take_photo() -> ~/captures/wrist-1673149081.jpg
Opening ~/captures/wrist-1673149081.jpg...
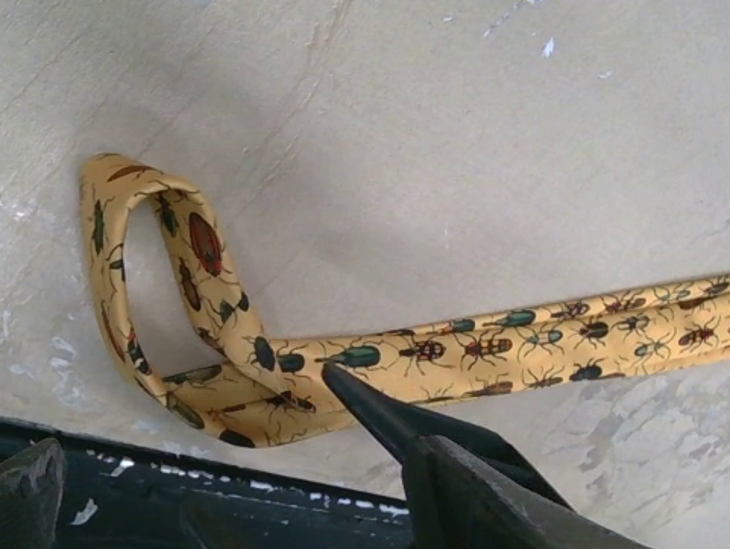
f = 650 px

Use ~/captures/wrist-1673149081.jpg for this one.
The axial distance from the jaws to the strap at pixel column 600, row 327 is 6.5 inches.
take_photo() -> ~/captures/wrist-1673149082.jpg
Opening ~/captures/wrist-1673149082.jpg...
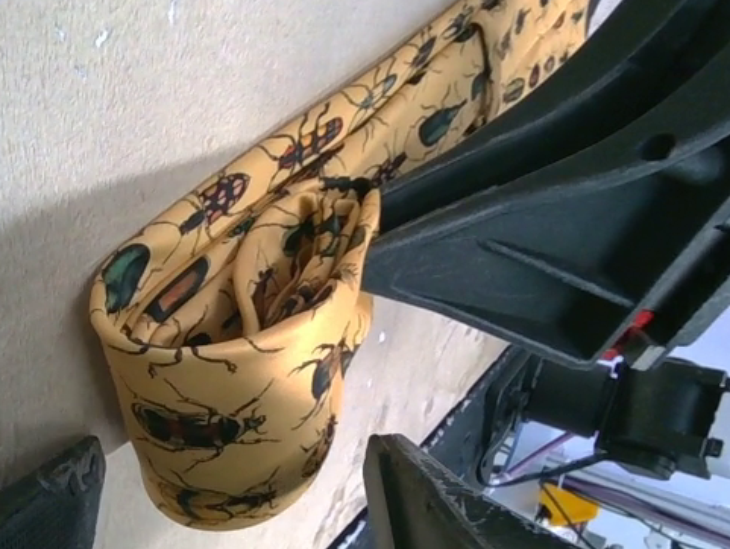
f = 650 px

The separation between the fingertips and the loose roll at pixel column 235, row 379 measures 1.1 inches.
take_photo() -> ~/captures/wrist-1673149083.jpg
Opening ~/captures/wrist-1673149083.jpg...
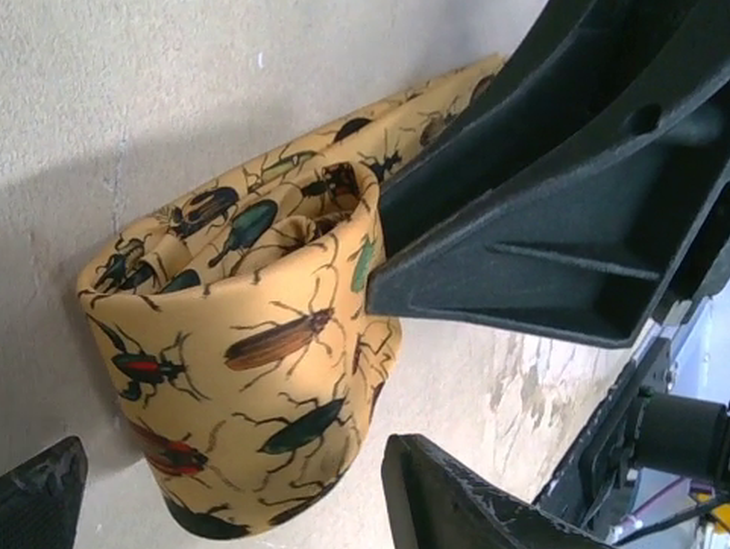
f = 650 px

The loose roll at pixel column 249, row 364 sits 0.9 inches from the gripper's fingertips.
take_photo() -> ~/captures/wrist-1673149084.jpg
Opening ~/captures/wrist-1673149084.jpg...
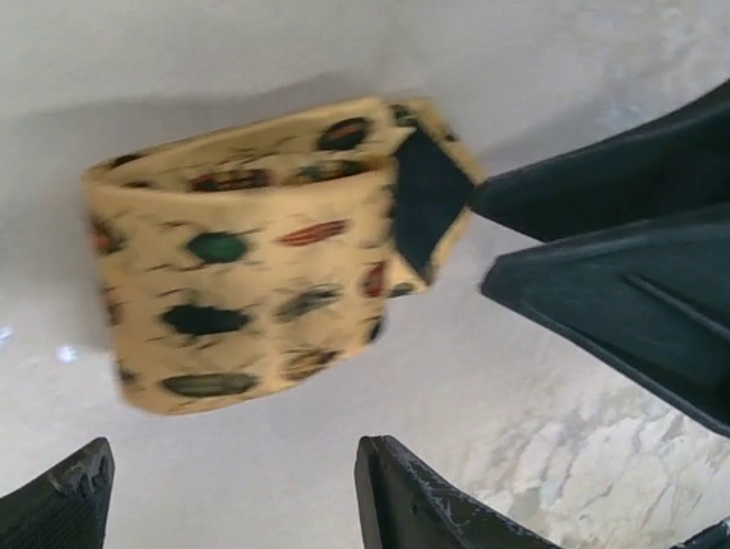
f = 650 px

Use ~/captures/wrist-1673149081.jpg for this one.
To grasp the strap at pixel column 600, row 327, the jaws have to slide right.
